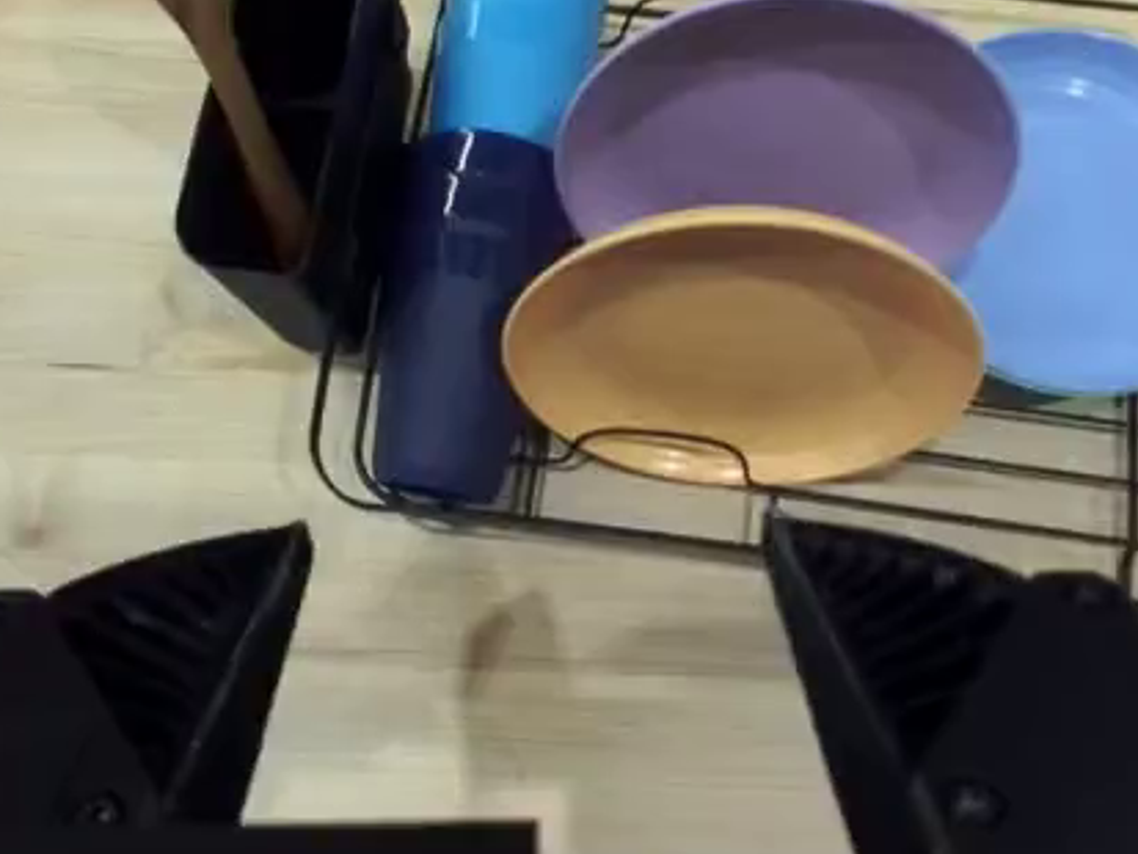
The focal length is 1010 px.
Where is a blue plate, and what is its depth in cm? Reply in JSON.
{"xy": [1120, 265], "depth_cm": 46.5}
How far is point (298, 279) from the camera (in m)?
0.36
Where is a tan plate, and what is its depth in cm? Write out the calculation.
Pixel: (745, 326)
Edges: (527, 290), (974, 389)
Apparent size = sqrt((974 - 527)^2 + (389 - 290)^2) = 458 px
Real size ≈ 16.8 cm
Depth = focal length * real size / apparent size = 1010 * 16.8 / 458 = 37.0 cm
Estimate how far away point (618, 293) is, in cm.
37.7
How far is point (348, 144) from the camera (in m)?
0.39
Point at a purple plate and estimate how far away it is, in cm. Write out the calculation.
Pixel: (794, 100)
Edges: (575, 103), (1017, 141)
Apparent size = sqrt((1017 - 575)^2 + (141 - 103)^2) = 444 px
Real size ≈ 16.1 cm
Depth = focal length * real size / apparent size = 1010 * 16.1 / 444 = 36.6 cm
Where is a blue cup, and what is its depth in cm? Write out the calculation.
Pixel: (483, 219)
Edges: (432, 497), (500, 137)
Apparent size = sqrt((500 - 432)^2 + (497 - 137)^2) = 366 px
Real size ≈ 15.0 cm
Depth = focal length * real size / apparent size = 1010 * 15.0 / 366 = 41.4 cm
